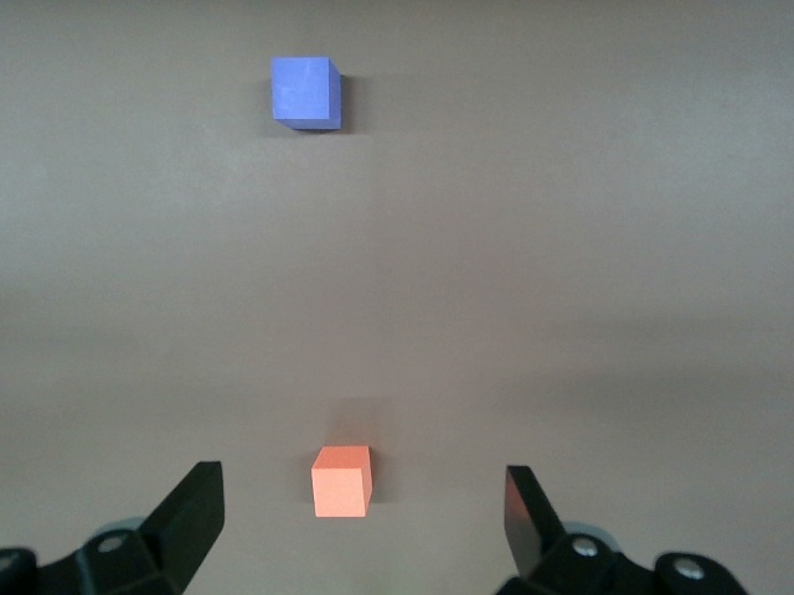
Question: Is the small light sky-blue foam cube @ (307, 83) to the gripper's left or to its right?
Answer: Left

Question: Determine the vertical component, in the gripper camera image, of the small light sky-blue foam cube @ (307, 83)'s offset from the gripper's pointing line.
Answer: Up 24.0 centimeters

Question: How much farther forward along the tool axis is the small light sky-blue foam cube @ (307, 83) than the fingertips?
Answer: 35.3 centimeters

Question: Would the gripper still be short of the orange block @ (340, 470) after advancing 17 centimeters in the direction it points?
Answer: Yes

